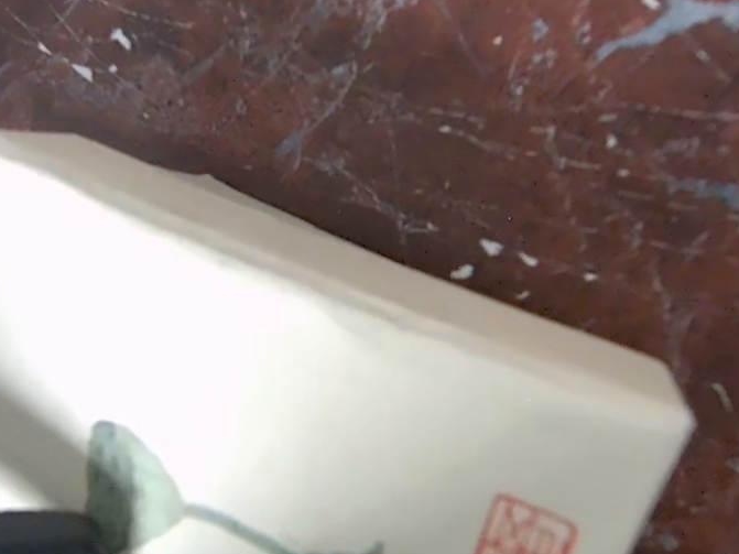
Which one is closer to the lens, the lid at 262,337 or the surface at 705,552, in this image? the lid at 262,337
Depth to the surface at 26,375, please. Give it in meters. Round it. 0.09 meters
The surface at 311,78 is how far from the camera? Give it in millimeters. 133 millimeters
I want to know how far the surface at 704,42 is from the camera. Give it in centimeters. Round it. 11 centimeters
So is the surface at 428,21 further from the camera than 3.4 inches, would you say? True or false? true
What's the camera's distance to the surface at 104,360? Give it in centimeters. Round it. 9 centimeters
